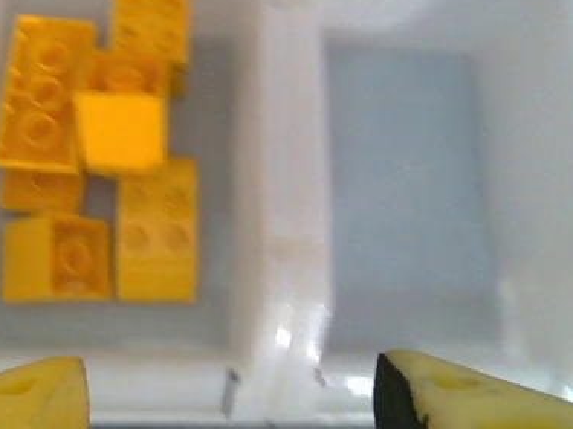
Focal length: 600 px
### From this vantage point, how far off is the containers near column 283, row 99?
About 20.0 cm.

### I want to know how far the surface at column 69, row 428 is from the camera.
I'd say 8.8 cm.

### Give me the range from the camera to the surface at column 405, row 43.
It's about 29.3 cm away.

### For this image, determine the depth of the surface at column 544, row 156.
The depth is 25.3 cm.

### How far does the camera sit from the surface at column 16, row 278?
About 22.3 cm.

### Of the surface at column 71, row 119 and the surface at column 541, row 420, which is a longer way from the camera?
The surface at column 71, row 119, by depth.

